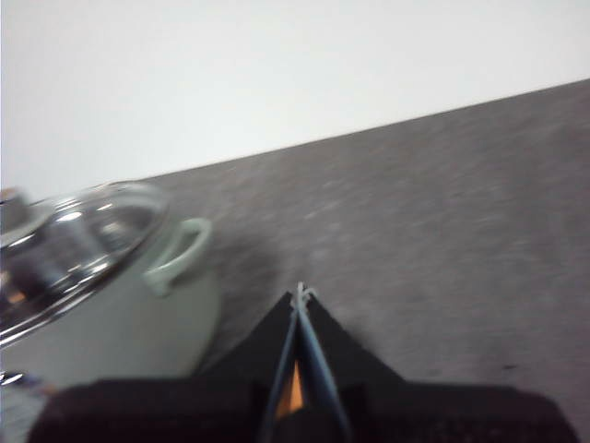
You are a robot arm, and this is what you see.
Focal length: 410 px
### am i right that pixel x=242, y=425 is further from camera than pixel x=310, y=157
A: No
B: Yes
A

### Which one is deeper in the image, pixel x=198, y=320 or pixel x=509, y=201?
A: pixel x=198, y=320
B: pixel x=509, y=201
B

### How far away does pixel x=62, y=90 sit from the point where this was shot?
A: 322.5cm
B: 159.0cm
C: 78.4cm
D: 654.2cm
C

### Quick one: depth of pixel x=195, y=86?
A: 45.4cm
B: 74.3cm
B

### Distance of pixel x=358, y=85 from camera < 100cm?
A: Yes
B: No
A

